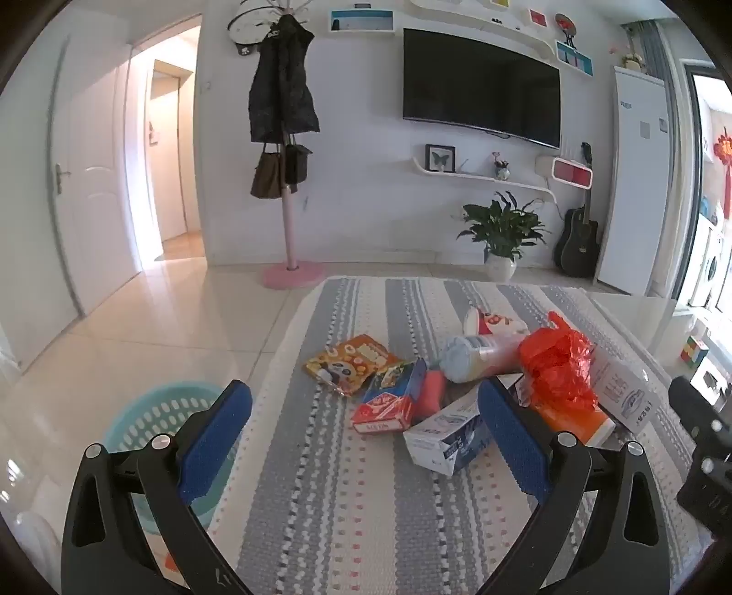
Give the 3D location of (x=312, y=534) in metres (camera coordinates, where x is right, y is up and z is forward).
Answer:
(-0.043, -0.187, 0.166)

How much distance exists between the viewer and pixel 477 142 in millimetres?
1425

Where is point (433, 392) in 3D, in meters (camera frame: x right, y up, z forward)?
(0.070, -0.095, 0.280)

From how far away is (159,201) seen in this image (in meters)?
2.318

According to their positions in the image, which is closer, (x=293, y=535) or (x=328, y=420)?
(x=293, y=535)

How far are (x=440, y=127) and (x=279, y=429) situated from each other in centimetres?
169.6

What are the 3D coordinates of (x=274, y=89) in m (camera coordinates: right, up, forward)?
(-0.407, 0.939, 0.937)

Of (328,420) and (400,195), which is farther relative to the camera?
(400,195)

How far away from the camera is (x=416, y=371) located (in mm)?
292

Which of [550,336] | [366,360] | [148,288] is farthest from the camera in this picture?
[148,288]

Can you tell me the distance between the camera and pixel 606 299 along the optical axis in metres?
0.545

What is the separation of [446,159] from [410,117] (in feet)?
1.101

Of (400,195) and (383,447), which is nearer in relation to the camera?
(383,447)

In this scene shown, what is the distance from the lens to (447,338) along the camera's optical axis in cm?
41.6

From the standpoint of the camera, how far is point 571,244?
63.48 inches

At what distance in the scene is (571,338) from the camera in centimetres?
22.8

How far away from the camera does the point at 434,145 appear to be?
56.86 inches

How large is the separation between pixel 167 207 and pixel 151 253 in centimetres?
88.7

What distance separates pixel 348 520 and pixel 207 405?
1.073 feet

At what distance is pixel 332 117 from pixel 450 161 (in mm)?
745

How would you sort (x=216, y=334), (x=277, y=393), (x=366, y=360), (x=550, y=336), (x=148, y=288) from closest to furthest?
(x=550, y=336) → (x=277, y=393) → (x=366, y=360) → (x=216, y=334) → (x=148, y=288)

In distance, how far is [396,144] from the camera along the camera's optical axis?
1446 mm

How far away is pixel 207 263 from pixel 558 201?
2.540 metres
